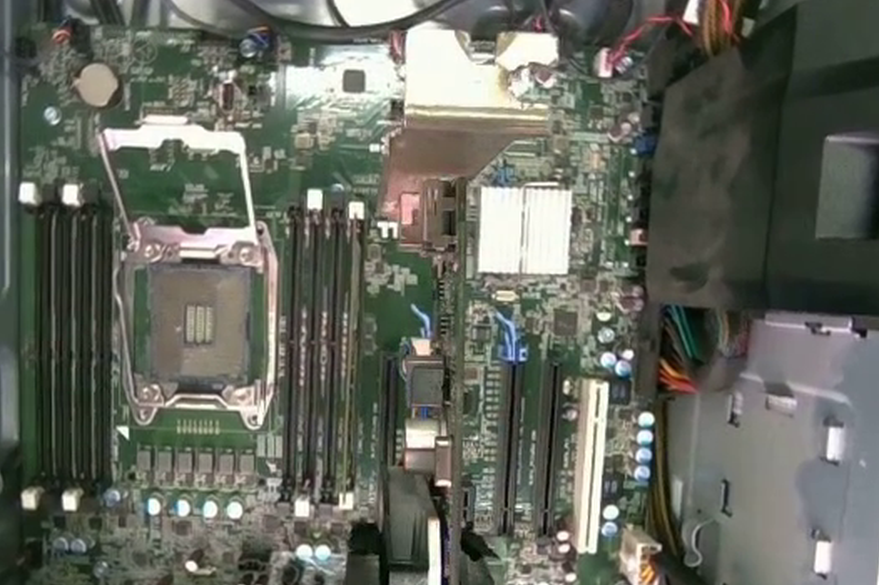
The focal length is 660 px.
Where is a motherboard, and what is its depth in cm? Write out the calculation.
Position in the image: (284, 303)
Opposite edges: (23, 332), (636, 326)
Span in pixels = sqrt((636 - 23)^2 + (332 - 326)^2) = 613 px
Physical span: about 30.7 cm
Distance = focal length * physical span / span in pixels = 660 * 30.7 / 613 = 33.1 cm
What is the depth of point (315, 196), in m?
0.306
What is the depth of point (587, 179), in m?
0.324
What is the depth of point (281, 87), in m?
0.319
